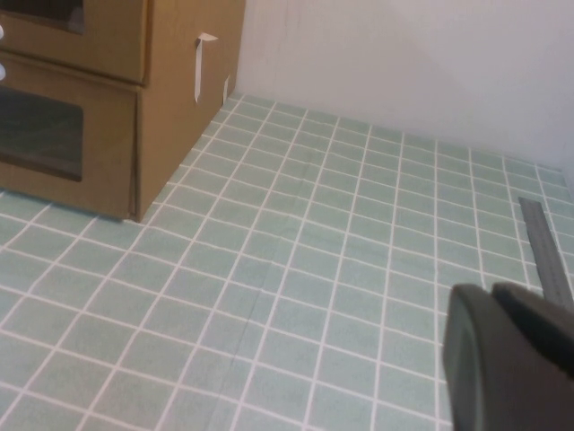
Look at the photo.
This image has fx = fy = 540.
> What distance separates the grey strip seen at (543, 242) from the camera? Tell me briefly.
Maybe 62.5 centimeters.
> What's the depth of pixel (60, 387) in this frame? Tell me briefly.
Depth: 37.7 centimeters.
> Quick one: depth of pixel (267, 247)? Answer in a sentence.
Pixel (267, 247) sits about 53.3 centimeters away.
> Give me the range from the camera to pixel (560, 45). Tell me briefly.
Somewhere near 66.8 centimeters.
